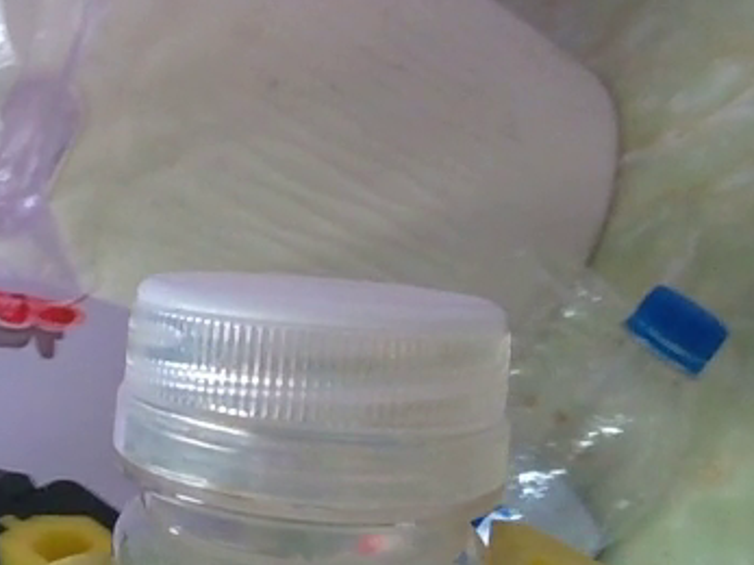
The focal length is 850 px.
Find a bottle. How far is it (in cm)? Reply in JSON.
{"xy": [313, 440], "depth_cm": 7.1}
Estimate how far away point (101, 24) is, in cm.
31.1
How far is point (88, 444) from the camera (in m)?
0.731
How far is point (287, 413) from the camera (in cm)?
7.2
